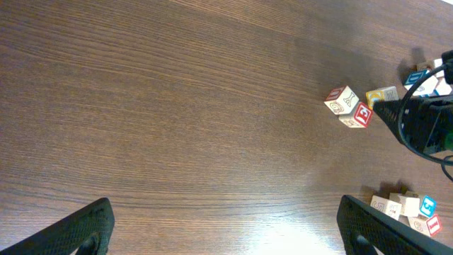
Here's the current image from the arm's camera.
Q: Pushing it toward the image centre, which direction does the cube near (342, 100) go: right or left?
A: left
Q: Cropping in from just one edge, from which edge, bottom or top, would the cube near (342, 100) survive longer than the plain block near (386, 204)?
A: bottom
